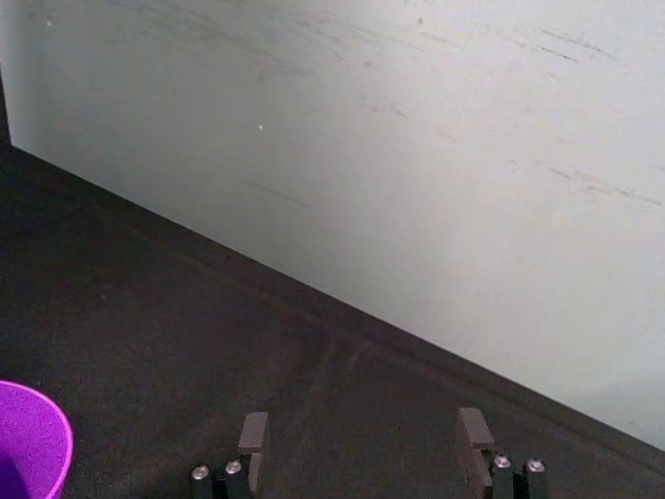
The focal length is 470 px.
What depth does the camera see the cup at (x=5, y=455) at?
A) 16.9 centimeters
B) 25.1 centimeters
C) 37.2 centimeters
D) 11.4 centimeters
A

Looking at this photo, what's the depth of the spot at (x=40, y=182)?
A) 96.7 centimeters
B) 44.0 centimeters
B

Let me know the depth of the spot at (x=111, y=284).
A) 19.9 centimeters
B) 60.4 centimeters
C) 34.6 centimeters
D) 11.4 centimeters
C

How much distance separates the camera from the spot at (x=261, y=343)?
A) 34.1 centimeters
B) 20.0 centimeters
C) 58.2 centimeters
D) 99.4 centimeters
A

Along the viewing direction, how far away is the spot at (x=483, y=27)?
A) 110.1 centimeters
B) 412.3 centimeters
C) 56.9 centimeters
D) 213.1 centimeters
C

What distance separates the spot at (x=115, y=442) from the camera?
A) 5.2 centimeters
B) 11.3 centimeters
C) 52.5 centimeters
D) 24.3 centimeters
D

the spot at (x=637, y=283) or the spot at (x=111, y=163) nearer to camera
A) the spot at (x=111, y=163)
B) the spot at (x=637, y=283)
B

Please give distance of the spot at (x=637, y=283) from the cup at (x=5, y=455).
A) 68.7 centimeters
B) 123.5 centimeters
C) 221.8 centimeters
A

